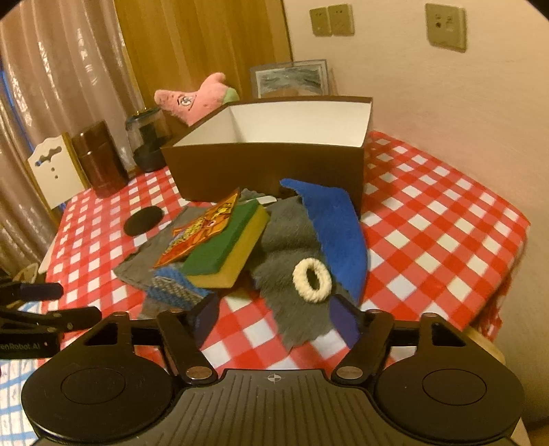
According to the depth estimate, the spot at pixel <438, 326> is 74 mm from the camera.
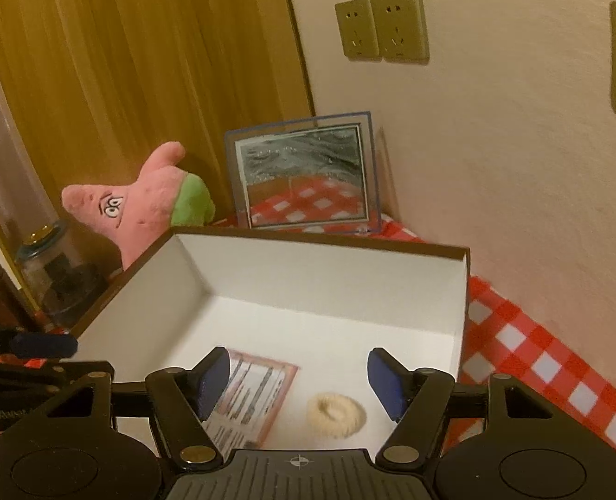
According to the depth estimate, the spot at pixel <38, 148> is 412 mm from the camera.
